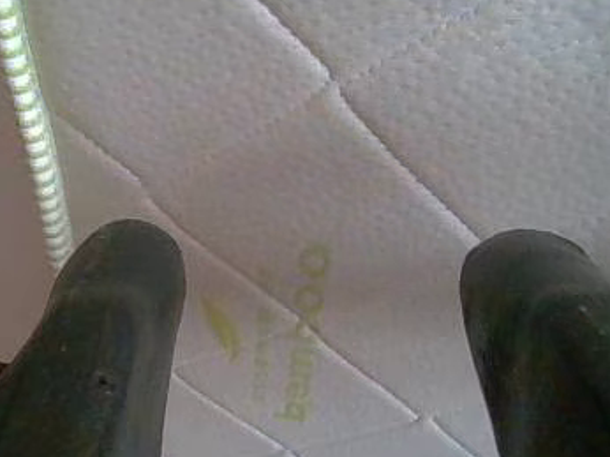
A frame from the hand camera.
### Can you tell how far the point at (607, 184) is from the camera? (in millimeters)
252 millimeters.

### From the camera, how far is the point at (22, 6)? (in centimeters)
22.7 centimeters.

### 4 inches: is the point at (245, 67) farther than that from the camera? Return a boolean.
True

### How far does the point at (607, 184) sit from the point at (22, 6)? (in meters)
0.208 meters.

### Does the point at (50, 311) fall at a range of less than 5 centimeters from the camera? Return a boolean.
False

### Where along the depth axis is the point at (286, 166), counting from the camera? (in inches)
10.5 inches.

